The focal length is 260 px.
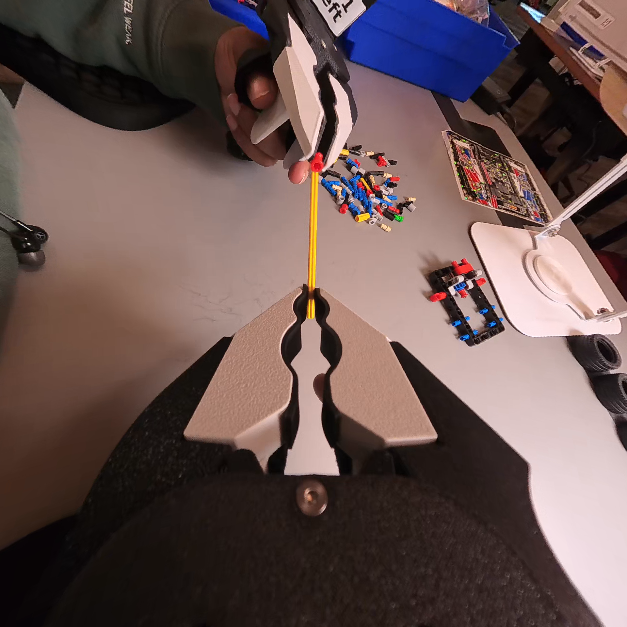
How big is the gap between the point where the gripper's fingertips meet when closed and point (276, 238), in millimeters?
120

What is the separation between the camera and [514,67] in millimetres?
2924

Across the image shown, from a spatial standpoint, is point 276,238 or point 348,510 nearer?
point 348,510

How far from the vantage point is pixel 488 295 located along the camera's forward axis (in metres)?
0.316

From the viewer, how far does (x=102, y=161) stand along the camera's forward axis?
0.226 meters

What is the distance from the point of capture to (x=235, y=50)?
204 millimetres

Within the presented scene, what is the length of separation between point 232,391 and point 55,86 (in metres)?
0.334

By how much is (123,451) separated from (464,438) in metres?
0.080

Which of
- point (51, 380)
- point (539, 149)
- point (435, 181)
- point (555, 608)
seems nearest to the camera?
point (555, 608)

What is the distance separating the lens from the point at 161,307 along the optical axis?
193mm

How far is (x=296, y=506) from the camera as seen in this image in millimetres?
49

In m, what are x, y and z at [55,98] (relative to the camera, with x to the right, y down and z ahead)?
(-0.230, -0.192, 0.235)

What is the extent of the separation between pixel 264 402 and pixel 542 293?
418mm

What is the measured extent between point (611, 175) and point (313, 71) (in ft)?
1.171

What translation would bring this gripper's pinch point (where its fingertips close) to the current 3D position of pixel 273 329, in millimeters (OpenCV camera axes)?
(-15, 20, -52)

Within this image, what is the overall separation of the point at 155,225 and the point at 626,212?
3.503 metres

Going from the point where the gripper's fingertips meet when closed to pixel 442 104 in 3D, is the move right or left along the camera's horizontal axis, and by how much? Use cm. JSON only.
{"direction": "right", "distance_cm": 24.6}

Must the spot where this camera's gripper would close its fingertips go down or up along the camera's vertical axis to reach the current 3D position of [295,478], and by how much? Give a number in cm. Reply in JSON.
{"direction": "down", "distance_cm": 4.7}

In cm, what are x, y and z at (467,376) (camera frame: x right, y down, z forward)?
(15.0, 6.1, 25.6)

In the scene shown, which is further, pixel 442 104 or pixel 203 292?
pixel 442 104

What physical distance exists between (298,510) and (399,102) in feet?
1.918

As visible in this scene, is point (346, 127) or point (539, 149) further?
point (539, 149)

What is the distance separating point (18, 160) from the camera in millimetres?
204

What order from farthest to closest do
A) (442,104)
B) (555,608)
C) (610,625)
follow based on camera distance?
(442,104) > (610,625) > (555,608)

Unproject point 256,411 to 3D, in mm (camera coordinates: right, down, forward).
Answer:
(-15, 26, 70)

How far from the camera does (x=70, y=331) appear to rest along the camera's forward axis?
0.169m

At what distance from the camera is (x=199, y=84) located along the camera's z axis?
234 mm
